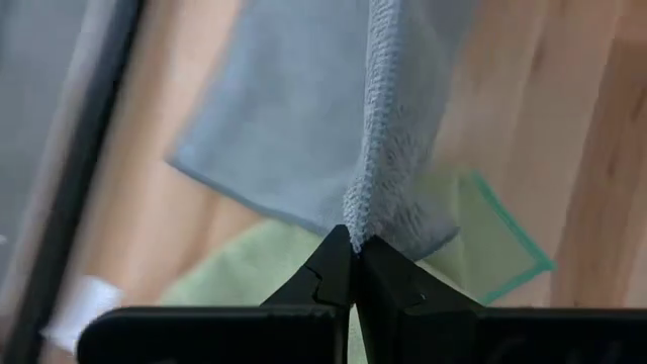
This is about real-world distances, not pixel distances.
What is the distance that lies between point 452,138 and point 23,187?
12.21 inches

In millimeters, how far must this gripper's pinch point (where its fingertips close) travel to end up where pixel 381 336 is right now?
41

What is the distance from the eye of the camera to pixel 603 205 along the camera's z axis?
8.01 inches

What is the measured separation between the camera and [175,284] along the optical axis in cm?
22.8

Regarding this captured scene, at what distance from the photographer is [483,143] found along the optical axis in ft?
0.698

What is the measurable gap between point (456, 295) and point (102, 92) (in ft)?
0.856

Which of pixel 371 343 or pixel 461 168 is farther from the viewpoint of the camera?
pixel 461 168

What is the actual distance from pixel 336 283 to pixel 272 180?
16.5cm

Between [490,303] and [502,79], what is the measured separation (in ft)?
0.478

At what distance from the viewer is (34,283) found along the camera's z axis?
0.225m

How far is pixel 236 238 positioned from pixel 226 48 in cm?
13.5

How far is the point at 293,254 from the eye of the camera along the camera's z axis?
0.724 ft

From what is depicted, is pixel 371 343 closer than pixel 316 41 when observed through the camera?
Yes

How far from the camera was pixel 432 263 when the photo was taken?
211mm

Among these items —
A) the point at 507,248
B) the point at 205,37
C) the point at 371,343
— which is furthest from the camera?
the point at 205,37

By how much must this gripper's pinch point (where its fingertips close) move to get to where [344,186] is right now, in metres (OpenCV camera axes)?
(0.002, -0.018, 0.109)

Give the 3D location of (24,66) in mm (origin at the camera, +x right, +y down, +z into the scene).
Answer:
(-229, -91, 247)

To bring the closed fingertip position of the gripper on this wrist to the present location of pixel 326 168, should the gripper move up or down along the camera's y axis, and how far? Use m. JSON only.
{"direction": "up", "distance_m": 0.031}

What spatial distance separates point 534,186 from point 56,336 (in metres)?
0.347

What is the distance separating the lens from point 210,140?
0.758 ft

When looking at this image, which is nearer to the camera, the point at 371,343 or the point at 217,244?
the point at 371,343

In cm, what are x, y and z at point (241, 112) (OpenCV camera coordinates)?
(-6.0, -5.1, 23.0)

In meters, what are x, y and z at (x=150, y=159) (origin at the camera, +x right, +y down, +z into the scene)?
(-0.127, -0.019, 0.235)

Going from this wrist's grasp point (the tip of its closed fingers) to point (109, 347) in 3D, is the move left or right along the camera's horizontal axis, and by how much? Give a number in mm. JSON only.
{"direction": "left", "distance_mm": 34}

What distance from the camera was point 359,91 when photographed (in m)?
0.222

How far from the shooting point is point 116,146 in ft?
0.782

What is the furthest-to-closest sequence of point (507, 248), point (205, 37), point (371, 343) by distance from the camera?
1. point (205, 37)
2. point (507, 248)
3. point (371, 343)
